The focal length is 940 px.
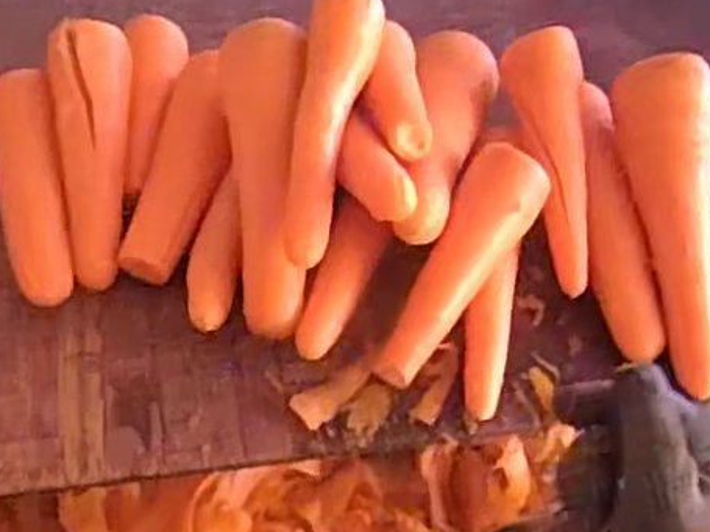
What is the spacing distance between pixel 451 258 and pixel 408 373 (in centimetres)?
7.1

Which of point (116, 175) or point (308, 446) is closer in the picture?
point (308, 446)

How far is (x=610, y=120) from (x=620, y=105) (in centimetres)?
1.1

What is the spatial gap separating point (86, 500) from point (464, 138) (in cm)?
31.1

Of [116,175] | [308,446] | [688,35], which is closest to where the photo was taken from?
[308,446]

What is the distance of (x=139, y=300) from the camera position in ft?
1.810

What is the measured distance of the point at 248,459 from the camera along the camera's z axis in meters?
0.502

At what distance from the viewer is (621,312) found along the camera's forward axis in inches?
21.68

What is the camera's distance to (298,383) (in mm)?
525

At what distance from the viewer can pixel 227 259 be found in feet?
1.773

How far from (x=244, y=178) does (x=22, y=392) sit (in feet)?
0.563

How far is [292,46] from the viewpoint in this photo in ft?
1.841

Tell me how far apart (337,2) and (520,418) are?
265mm

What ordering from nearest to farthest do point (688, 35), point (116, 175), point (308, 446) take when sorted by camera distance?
point (308, 446), point (116, 175), point (688, 35)

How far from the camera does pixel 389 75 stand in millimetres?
566

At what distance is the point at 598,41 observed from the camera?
0.763m

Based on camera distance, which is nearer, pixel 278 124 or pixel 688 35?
pixel 278 124

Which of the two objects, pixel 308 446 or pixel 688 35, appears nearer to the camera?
pixel 308 446

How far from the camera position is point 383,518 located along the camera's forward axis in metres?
0.571

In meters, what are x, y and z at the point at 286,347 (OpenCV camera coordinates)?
(-0.039, 0.046, 0.537)

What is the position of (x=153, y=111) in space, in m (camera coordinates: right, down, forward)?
(-0.130, -0.100, 0.611)

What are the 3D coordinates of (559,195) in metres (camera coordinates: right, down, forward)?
(0.124, -0.043, 0.569)

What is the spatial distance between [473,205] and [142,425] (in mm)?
221
